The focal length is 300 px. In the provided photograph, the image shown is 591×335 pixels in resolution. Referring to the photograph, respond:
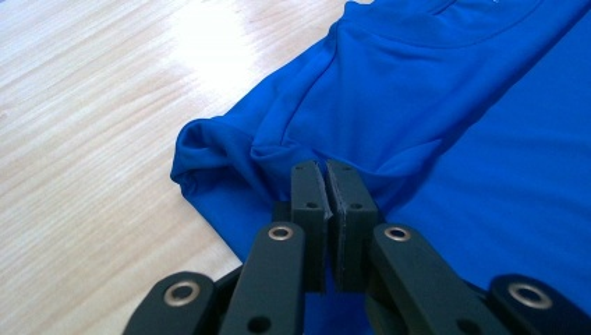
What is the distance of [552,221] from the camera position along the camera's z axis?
0.10 m

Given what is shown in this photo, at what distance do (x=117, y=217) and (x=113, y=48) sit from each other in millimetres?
142

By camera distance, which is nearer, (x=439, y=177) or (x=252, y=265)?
(x=252, y=265)

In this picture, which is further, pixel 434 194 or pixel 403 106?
pixel 403 106

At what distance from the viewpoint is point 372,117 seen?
0.434ft

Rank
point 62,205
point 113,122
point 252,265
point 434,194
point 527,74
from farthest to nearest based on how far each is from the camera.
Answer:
point 113,122, point 62,205, point 527,74, point 434,194, point 252,265

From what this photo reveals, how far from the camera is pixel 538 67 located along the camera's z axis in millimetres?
127

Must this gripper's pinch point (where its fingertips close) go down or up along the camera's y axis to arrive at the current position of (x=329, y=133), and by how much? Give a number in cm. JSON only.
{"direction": "up", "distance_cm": 2.3}

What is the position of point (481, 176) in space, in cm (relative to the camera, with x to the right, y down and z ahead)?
(6.2, 0.3, 10.1)

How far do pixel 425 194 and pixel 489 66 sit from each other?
2.82 inches

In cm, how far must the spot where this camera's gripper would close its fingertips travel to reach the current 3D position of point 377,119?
4.2

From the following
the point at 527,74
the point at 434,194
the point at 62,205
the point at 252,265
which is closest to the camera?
the point at 252,265

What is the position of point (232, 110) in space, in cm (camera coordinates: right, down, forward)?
(-3.3, -2.9, 15.5)

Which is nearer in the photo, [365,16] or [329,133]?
[329,133]

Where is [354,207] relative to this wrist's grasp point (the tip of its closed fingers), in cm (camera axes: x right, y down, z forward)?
(0.6, 0.3, -3.3)

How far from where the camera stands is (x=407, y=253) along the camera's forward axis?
0.07 metres

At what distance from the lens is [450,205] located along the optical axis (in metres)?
0.10

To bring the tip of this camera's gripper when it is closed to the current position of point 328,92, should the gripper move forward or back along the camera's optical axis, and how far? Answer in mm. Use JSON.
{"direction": "forward", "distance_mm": 39}

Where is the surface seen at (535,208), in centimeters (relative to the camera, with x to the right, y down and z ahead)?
(7.3, 1.2, 9.1)

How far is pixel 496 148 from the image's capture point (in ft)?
0.35

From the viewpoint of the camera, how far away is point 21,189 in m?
0.16

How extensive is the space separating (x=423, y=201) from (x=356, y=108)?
56mm

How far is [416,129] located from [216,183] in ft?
0.28

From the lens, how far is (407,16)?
16.7 centimetres

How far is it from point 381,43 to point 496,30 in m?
0.06

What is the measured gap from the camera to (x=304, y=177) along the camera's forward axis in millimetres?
95

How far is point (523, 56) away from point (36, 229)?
0.23 metres
